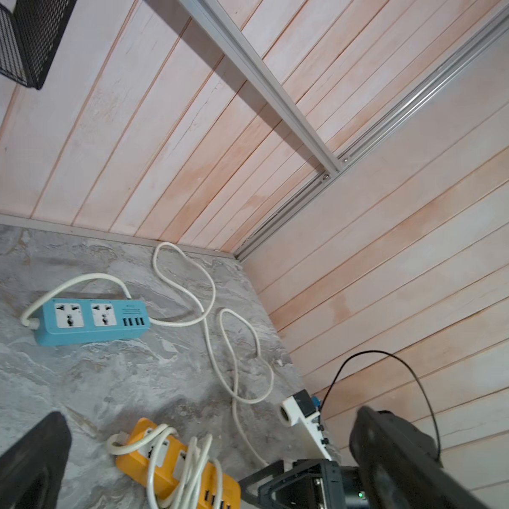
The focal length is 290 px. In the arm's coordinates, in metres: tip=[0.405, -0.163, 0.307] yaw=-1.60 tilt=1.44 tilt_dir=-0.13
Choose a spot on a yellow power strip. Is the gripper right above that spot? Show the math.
Yellow power strip: pixel (132, 462)
Where the gripper would land: below the image
Offset right in the image ≈ 0.098 m
Offset up in the image ≈ 0.084 m
Image right, in the arm's axes = (cos(yaw), sin(yaw)) = (cos(-1.60), sin(-1.60)) = (-0.029, -1.000)
Image up, in the arm's axes = (-sin(yaw), cos(yaw)) = (1.000, -0.029)
Move = offset right × image right + offset up × image up = 0.098 × (-0.029, -1.000) + 0.084 × (1.000, -0.029) = (0.081, -0.100) m
Target = tip + move = (0.405, -0.163) + (0.081, -0.100) = (0.486, -0.263) m
Distance to move = √(0.081² + (-0.100)²) = 0.129 m
Lined up (within 0.02 m)? 0.129 ≥ 0.02, so no
